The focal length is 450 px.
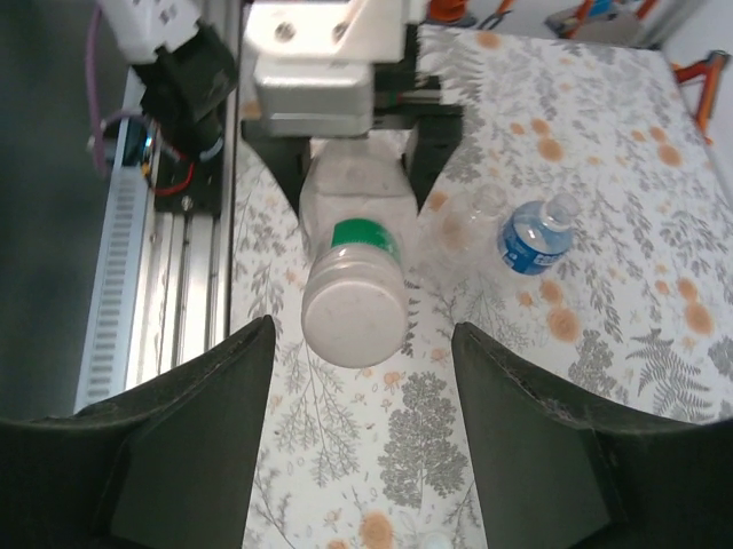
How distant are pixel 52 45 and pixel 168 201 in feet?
0.918

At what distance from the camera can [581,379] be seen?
0.507 metres

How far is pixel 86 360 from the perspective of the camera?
0.423m

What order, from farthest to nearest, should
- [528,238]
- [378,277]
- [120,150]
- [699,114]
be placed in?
[699,114], [120,150], [528,238], [378,277]

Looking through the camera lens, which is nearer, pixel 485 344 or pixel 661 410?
pixel 485 344

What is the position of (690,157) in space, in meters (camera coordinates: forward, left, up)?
(0.687, -0.495, 0.178)

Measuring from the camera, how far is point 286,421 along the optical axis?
43.4 cm

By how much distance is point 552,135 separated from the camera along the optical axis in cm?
65.2

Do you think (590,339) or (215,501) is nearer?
(215,501)

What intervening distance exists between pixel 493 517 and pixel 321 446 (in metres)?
0.354

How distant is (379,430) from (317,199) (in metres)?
0.300

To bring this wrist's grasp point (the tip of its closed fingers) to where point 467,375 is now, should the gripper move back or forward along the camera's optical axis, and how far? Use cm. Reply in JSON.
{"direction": "back", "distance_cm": 2.2}

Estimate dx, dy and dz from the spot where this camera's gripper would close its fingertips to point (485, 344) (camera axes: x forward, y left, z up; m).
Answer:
(-0.031, -0.032, 0.000)

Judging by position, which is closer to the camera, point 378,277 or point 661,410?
point 378,277

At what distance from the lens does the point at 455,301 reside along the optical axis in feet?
1.698

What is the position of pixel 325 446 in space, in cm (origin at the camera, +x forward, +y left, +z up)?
(43.1, 4.1, -16.7)

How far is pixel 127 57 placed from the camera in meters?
0.399

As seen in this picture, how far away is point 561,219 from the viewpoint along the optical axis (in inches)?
16.00

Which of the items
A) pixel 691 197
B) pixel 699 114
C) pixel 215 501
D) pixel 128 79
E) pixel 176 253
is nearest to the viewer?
pixel 215 501

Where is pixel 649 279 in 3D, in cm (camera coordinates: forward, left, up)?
(58.0, -36.5, -0.9)

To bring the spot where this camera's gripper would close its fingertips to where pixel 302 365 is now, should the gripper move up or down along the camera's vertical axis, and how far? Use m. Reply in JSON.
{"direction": "down", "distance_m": 0.075}

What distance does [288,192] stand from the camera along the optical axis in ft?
0.856

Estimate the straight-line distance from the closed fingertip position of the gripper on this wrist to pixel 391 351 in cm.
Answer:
2.6

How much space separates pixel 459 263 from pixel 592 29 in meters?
0.590

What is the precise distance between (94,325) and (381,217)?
36.2 centimetres

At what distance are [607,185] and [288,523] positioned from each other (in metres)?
0.585

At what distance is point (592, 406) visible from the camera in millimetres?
79
